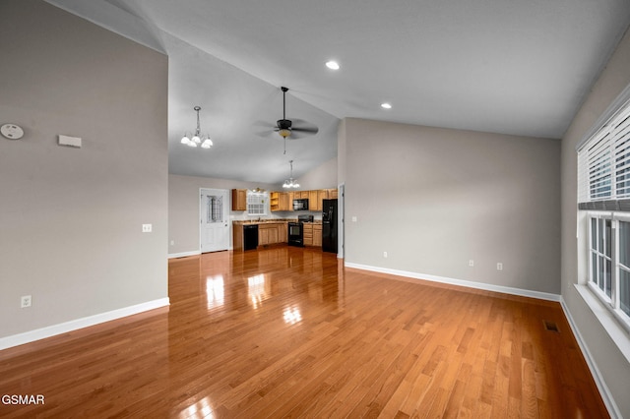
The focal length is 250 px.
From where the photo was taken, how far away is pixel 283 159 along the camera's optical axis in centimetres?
779

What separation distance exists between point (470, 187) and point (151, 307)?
518 centimetres

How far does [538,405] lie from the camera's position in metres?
1.68

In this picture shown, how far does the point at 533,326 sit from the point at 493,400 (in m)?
1.70

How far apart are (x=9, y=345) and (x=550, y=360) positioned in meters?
5.03

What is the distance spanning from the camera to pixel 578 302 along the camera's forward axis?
2521 mm

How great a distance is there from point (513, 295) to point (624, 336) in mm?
2587

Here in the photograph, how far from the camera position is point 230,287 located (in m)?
4.25

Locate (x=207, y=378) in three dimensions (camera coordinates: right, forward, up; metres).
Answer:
(-0.84, 1.95, -1.32)

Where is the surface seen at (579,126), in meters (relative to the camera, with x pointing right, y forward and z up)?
(2.64, 2.48, 0.83)

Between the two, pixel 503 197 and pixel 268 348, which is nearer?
pixel 268 348

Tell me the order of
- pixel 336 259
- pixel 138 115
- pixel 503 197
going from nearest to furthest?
pixel 138 115 → pixel 503 197 → pixel 336 259

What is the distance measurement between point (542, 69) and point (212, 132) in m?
5.29

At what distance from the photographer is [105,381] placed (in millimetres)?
1932

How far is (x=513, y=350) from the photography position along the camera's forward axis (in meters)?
2.35

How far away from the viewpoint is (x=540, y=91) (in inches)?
87.5

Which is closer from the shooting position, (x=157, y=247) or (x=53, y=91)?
(x=53, y=91)

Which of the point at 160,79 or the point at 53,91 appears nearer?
the point at 53,91

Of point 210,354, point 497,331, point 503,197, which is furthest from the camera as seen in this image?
point 503,197

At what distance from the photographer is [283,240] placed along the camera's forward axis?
958cm

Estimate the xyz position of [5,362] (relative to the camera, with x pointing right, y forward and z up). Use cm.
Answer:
(-271, 217, -134)

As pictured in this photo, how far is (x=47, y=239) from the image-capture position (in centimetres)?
260

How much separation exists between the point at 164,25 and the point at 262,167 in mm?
5217
